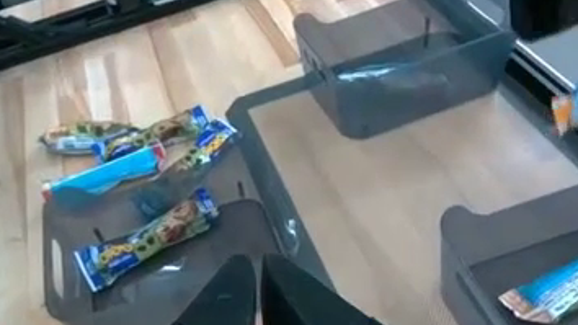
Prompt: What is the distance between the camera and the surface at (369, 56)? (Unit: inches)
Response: 25.2 in

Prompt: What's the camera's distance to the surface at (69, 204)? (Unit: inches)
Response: 19.4 in

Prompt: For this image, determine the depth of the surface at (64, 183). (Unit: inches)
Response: 20.2 in

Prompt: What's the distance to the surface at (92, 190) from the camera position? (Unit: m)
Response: 0.521 m

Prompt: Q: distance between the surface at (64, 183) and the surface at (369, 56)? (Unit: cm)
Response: 37.0 cm

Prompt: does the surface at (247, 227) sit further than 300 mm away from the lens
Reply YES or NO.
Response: YES

